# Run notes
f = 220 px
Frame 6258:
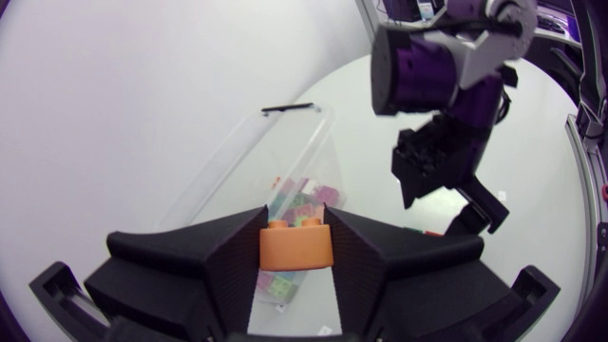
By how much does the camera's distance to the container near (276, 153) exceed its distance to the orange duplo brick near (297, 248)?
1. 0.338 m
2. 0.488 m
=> 1
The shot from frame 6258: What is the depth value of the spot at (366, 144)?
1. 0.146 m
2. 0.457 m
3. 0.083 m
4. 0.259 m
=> 2
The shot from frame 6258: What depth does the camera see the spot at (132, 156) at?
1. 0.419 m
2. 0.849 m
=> 1
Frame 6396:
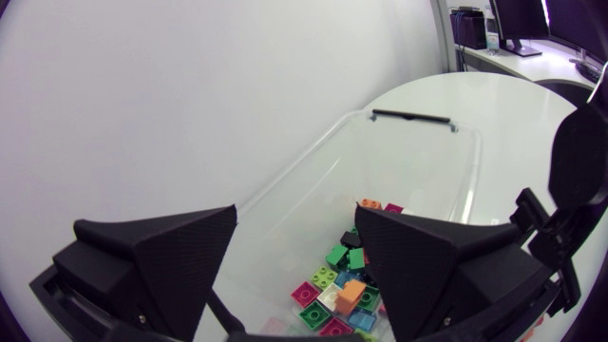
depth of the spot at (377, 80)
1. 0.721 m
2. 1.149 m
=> 1
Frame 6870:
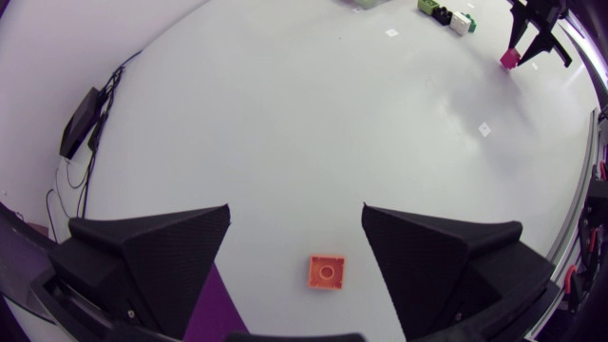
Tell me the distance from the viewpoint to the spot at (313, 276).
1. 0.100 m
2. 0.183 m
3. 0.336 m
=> 2
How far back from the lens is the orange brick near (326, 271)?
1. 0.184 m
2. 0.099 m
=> 1
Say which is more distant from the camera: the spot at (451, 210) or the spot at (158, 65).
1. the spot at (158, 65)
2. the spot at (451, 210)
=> 1
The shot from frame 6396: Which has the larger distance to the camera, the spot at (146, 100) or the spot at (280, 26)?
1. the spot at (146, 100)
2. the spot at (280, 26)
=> 2
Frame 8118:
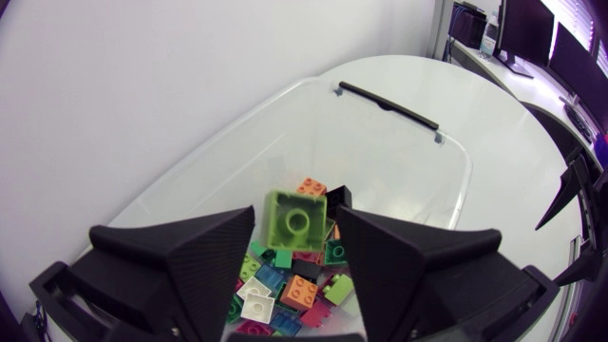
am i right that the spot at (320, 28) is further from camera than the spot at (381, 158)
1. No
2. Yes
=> 2
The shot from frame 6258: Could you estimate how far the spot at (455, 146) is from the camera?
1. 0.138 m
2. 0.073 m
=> 1
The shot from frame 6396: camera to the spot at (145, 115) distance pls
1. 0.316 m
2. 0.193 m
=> 1
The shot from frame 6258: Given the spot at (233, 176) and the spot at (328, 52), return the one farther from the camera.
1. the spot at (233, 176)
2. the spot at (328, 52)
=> 2
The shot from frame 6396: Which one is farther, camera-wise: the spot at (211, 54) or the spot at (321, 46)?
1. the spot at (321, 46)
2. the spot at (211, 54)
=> 1
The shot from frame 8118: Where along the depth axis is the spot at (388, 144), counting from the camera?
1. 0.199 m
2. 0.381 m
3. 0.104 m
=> 1
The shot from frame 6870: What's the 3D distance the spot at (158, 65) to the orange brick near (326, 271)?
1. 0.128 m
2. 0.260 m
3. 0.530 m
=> 3
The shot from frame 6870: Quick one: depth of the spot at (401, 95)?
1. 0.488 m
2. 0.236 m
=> 2
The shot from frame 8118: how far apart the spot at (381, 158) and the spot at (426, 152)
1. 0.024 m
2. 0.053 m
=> 2
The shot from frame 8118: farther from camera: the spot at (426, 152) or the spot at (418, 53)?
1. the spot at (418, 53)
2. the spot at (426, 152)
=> 1
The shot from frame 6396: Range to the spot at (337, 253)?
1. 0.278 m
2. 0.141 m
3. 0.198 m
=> 1
